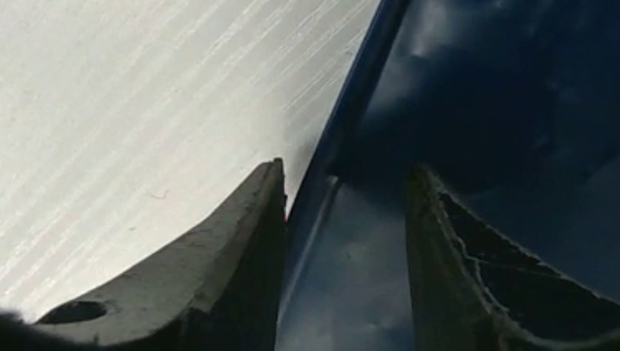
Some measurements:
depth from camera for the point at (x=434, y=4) Looks like 13.9 centimetres.
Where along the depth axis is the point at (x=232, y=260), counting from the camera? The camera is 9.3 centimetres from the point at (x=232, y=260).
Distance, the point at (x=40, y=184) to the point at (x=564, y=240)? About 12.1 centimetres apart.
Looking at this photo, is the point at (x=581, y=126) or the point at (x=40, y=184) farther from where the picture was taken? The point at (x=40, y=184), it's more distant.
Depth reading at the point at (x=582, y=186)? About 15.0 centimetres from the camera.
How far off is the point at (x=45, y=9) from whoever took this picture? The depth is 15.4 centimetres.
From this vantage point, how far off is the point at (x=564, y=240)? About 15.6 centimetres.
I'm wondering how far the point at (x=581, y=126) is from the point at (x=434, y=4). Looks like 4.0 centimetres.
